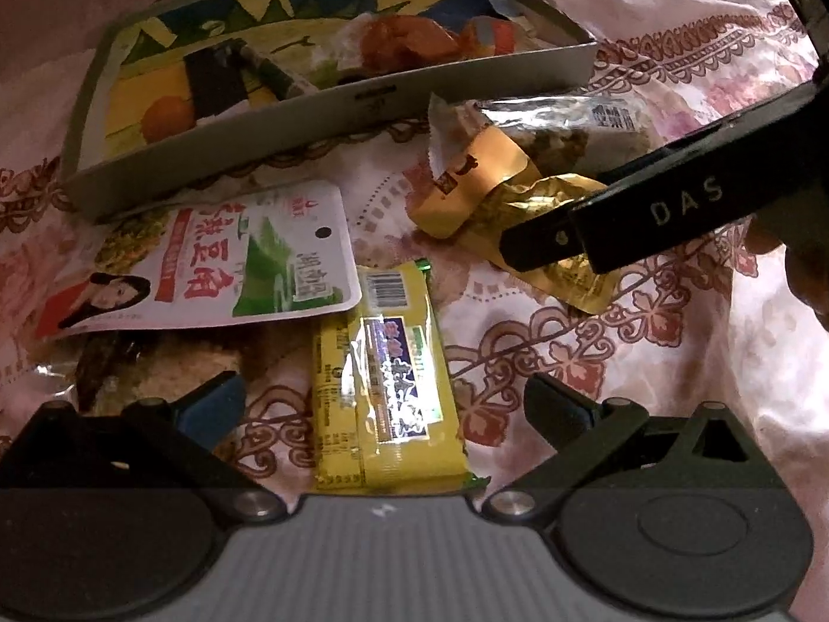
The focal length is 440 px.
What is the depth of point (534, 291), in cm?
19.4
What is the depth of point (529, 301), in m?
0.190
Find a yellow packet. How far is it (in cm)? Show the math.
Position in the image: (384, 405)
Edge pixels: (314, 380), (448, 376)
Apparent size = sqrt((448 - 314)^2 + (380 - 376)^2) = 134 px
Real size: about 4.9 cm
Depth = focal length * real size / apparent size = 440 * 4.9 / 134 = 16.1 cm
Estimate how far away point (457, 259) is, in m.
0.205
